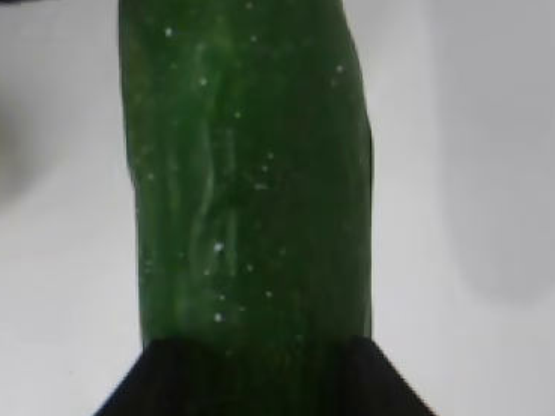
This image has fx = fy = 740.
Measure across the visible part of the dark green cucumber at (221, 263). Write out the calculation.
True span ≈ 3.8 cm
Edges: (139, 269), (370, 253)
Span in pixels = √((370 - 139)² + (269 - 253)²) = 232 px
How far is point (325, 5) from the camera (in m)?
0.12
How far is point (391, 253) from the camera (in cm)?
24.3
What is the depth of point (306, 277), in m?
0.11
